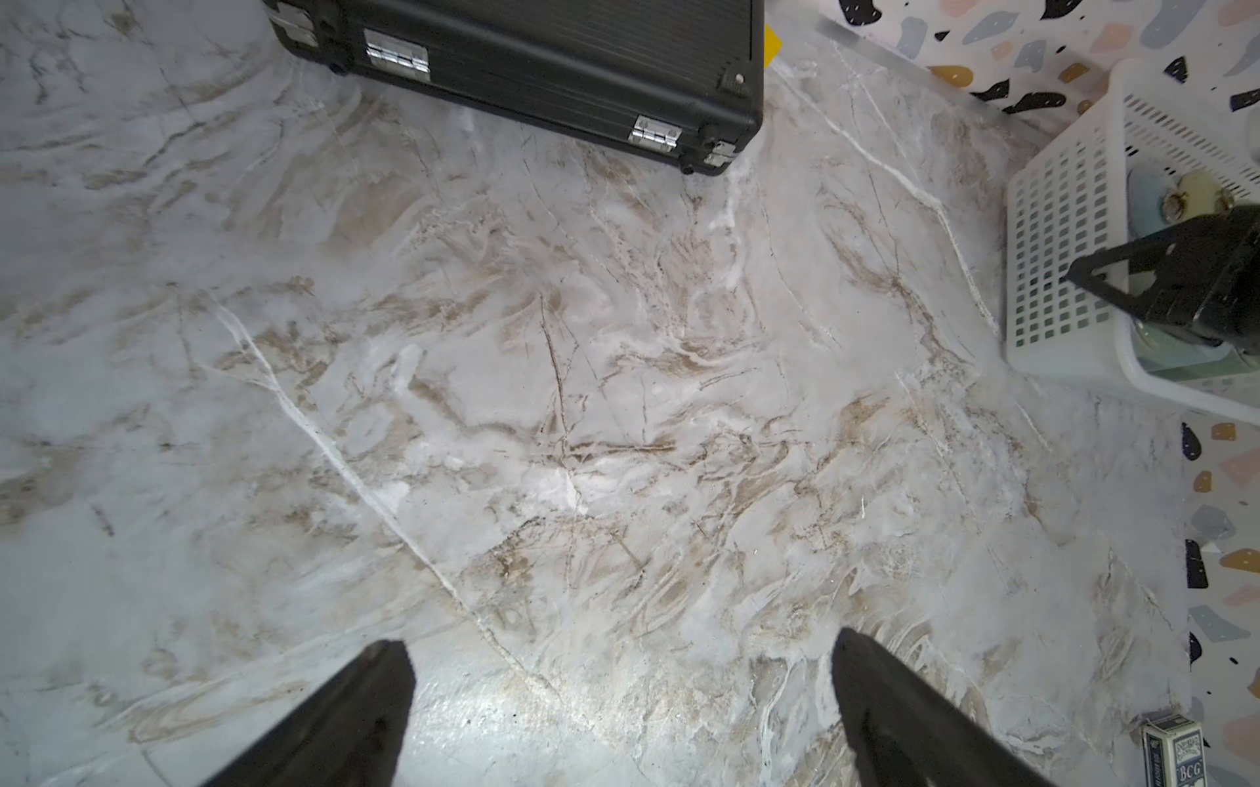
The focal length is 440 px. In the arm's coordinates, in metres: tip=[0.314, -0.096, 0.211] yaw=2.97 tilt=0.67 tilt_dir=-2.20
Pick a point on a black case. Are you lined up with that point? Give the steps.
Black case: pixel (632, 75)
Going straight down, the gripper lands at: (521, 530)
Error right in the image: about 0.054 m
Error up in the image: about 0.259 m
Image right, in the arm's axes = (cos(yaw), sin(yaw)) = (cos(2.97), sin(2.97)) = (-0.985, 0.171)
Image up, in the arm's axes = (-sin(yaw), cos(yaw)) = (-0.171, -0.985)
Move = error right * image right + error up * image up = 0.054 * (-0.985, 0.171) + 0.259 * (-0.171, -0.985) = (-0.097, -0.246) m
Goal = tip + move = (0.314, -0.096) + (-0.097, -0.246) = (0.217, -0.342) m
Length of the move = sqrt((-0.097)^2 + (-0.246)^2) = 0.264 m
Lined up (within 0.02 m)? 0.264 >= 0.02, so no
